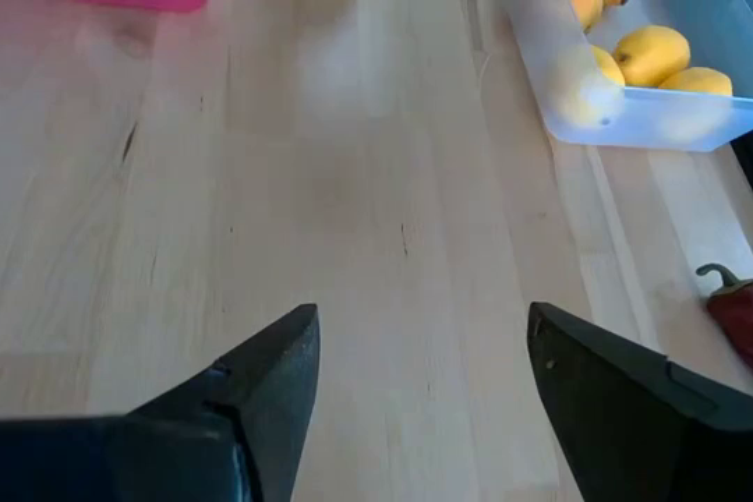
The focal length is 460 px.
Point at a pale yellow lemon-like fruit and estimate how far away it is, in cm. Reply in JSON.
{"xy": [607, 63], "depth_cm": 32.5}
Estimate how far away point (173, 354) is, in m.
0.22
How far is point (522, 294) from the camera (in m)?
0.28
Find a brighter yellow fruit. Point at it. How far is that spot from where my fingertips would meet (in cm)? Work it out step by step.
Where the fingertips would meet: pixel (421, 326), depth ≈ 10.9 cm
Brighter yellow fruit: pixel (653, 49), depth ≈ 35.4 cm
Forward = object depth − fingertip depth = 35.4 − 10.9 = 24.5 cm
Right of the fingertips ≈ 20.7 cm
Down from the fingertips ≈ -17.6 cm
Distance = √(forward² + right² + down²) = √(24.5² + 20.7² + (-17.6)²) = 36.6 cm
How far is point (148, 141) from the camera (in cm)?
26.7
